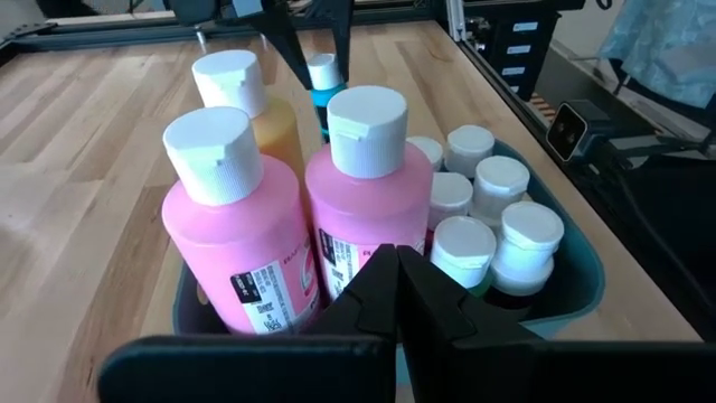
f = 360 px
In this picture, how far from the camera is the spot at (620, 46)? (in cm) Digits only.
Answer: 226.9
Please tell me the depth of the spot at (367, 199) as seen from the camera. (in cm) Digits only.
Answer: 12.3
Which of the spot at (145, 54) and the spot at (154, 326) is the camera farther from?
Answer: spot at (145, 54)
